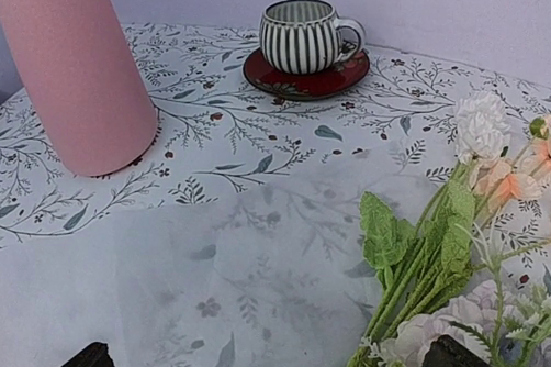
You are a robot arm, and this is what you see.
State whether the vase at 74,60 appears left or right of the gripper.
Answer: left
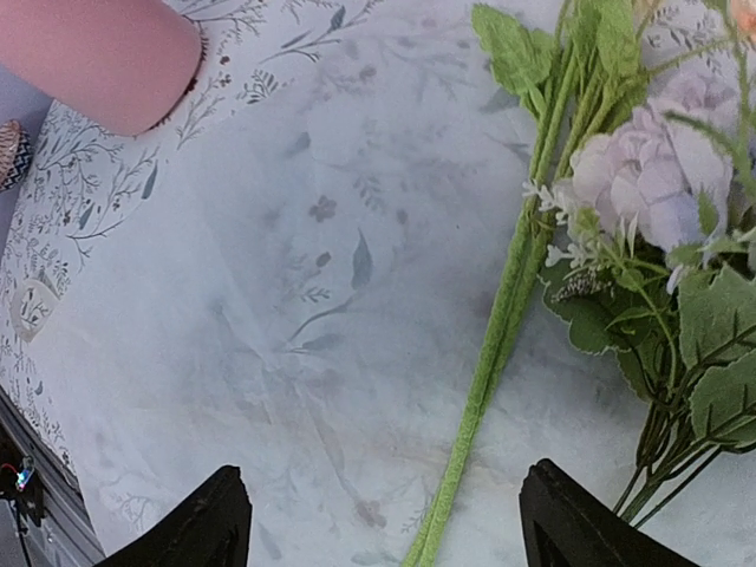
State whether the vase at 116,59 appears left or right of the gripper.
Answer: left
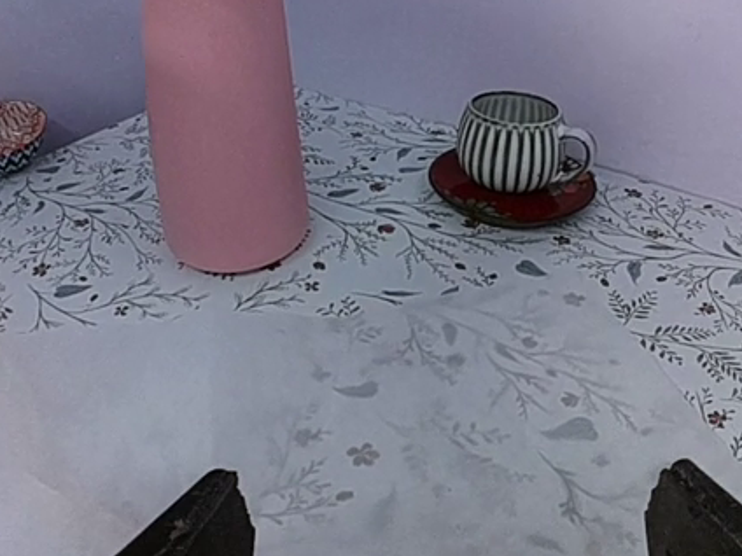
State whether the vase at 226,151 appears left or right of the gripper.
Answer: left
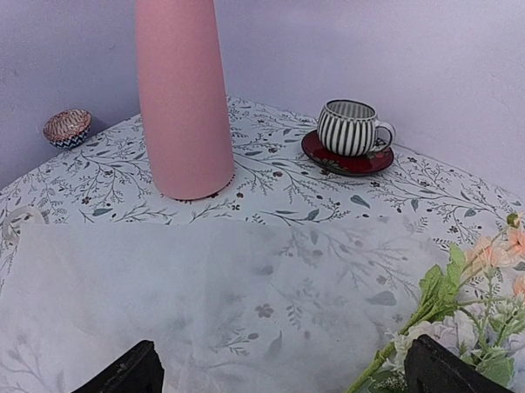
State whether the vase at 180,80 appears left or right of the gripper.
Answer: left
